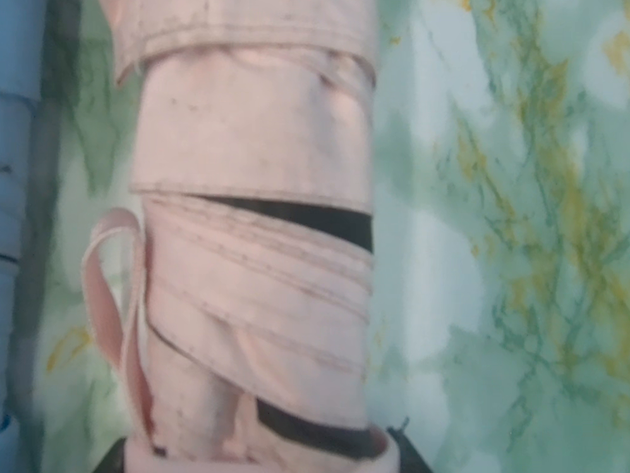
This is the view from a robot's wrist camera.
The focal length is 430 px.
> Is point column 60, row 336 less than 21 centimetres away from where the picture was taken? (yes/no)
Yes
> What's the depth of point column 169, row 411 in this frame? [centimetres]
6.9
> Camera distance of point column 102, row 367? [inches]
3.6
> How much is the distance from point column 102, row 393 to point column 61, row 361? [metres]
0.012
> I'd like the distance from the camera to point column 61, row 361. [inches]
3.5
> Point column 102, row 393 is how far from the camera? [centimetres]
9.2
